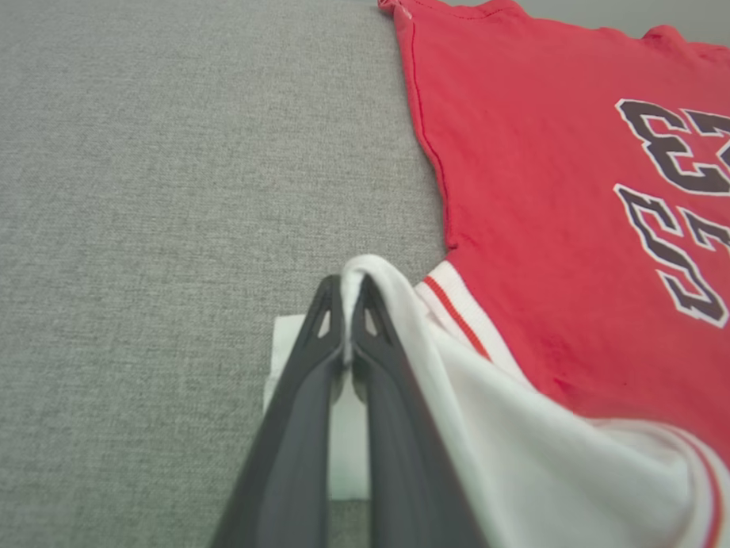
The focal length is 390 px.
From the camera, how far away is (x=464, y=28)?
0.28m

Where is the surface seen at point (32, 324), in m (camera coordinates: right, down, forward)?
(-0.105, 0.016, 0.112)

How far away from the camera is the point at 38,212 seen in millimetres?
133

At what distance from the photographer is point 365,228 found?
0.15 meters

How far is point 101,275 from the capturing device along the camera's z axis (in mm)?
124

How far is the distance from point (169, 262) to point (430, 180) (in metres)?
0.11

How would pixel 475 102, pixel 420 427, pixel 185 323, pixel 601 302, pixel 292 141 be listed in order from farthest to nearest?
pixel 475 102 → pixel 292 141 → pixel 601 302 → pixel 185 323 → pixel 420 427

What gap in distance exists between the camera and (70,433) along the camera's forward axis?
0.10 metres

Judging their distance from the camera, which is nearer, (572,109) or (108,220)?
(108,220)

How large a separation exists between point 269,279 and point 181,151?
7.7cm

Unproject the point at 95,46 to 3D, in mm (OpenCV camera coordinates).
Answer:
(-154, -130, 199)

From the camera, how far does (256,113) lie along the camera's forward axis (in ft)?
0.59

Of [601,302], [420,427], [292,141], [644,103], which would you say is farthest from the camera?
[644,103]

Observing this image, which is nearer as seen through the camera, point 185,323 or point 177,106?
point 185,323

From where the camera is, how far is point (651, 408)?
131 mm

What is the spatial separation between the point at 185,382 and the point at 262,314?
3.1cm

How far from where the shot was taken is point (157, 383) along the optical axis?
11.0cm

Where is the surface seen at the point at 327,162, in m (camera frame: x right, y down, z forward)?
(-0.017, -0.049, 0.168)

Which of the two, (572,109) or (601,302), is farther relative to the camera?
(572,109)

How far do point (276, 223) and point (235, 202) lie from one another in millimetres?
20

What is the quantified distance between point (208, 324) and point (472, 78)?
7.94 inches

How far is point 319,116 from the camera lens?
18.5 cm

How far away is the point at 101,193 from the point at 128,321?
0.196 ft
